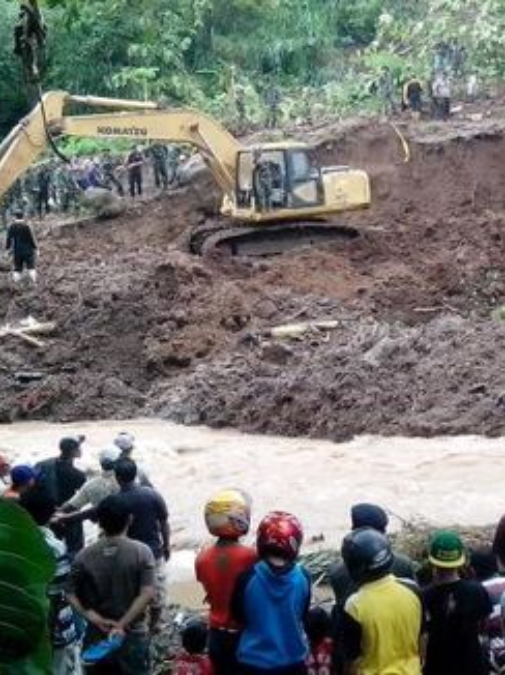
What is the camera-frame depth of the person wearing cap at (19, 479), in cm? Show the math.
Edges: (25, 464), (15, 499)
Physical size across the line of sight ~ 24.6 cm
Apparent size = sqrt((25 - 15)**2 + (499 - 464)**2) = 36 px
Focal length ~ 1420 px
Depth = focal length * physical size / apparent size = 1420 * 24.6 / 36 = 970.3 cm
